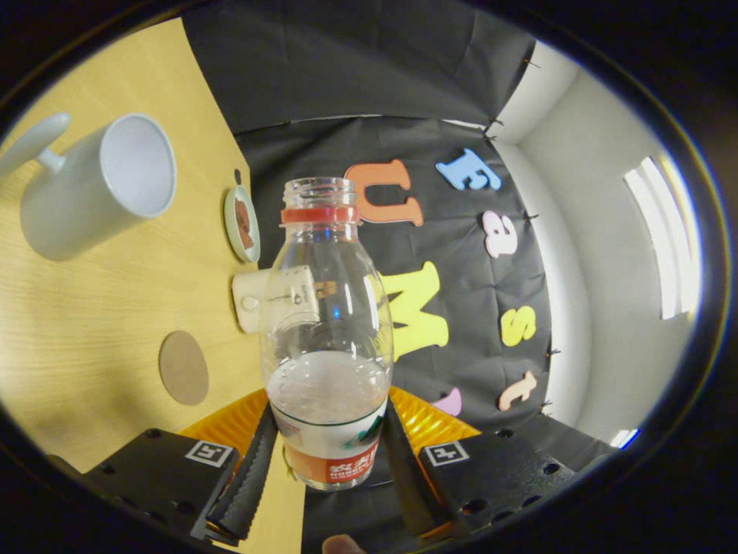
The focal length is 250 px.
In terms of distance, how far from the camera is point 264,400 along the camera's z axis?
0.110 meters

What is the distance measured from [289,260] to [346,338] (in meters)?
0.040

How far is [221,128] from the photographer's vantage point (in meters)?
0.529

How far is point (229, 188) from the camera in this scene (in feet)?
1.838

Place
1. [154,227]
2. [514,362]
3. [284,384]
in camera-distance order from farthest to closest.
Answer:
1. [514,362]
2. [154,227]
3. [284,384]

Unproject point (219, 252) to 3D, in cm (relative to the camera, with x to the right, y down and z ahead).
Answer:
(-29.7, -5.9, 44.0)

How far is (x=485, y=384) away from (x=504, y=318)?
0.354m

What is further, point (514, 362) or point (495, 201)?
point (495, 201)

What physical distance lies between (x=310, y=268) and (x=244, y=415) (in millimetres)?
87

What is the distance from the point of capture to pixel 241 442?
70mm

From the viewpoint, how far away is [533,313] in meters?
1.151

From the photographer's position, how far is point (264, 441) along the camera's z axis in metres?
0.080

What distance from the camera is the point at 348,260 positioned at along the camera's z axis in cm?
9.6

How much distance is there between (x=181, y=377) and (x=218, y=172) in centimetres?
54.7

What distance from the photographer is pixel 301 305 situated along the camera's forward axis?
88 mm

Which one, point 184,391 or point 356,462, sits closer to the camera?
point 356,462

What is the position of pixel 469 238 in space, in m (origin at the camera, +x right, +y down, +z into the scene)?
(0.463, -0.203, 1.079)

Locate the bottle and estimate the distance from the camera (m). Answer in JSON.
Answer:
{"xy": [327, 339], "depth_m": 0.089}

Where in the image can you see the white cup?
[94,188]

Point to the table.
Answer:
(83, 346)

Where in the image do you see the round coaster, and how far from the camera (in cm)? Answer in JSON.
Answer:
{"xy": [184, 368], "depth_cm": 23.7}
